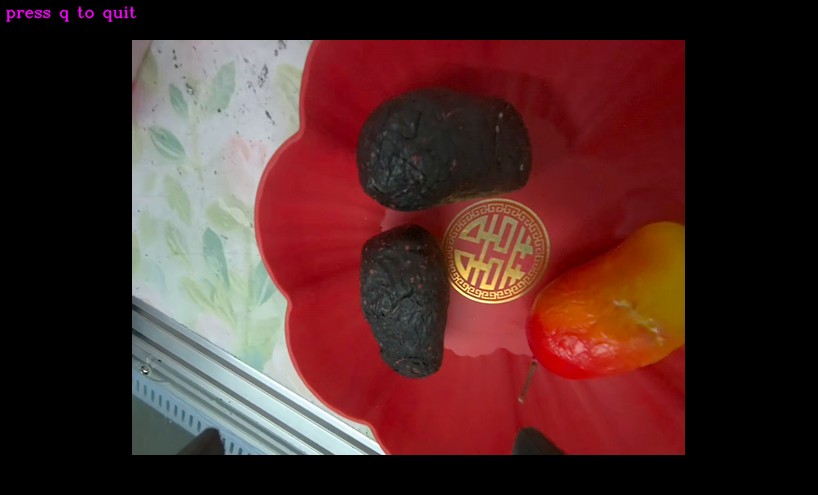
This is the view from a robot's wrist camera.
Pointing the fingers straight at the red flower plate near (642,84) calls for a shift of 4.3 inches right and 3.8 inches up.
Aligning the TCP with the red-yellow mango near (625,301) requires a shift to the right.
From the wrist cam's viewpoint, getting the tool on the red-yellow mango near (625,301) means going up.
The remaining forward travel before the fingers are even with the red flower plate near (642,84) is 3.1 inches.
